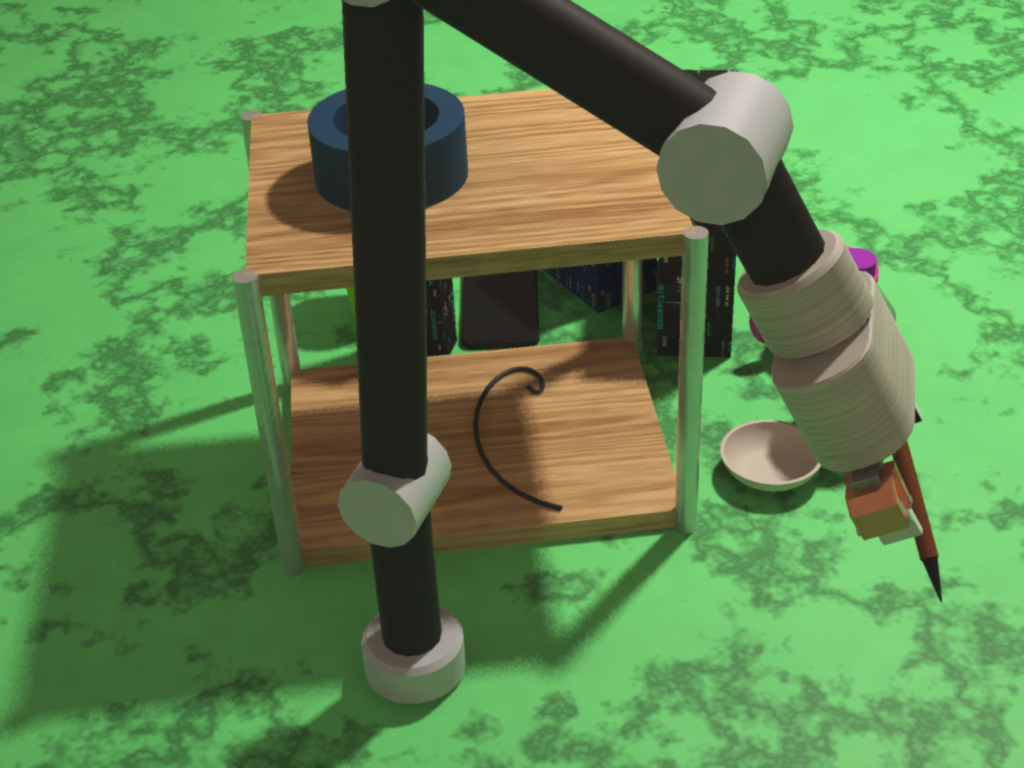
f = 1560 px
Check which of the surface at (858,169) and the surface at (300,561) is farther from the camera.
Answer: the surface at (858,169)
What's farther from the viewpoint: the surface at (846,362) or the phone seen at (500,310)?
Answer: the phone seen at (500,310)
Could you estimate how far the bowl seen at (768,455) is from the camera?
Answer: 1.27 m
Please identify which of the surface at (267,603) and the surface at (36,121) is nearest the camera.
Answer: the surface at (267,603)
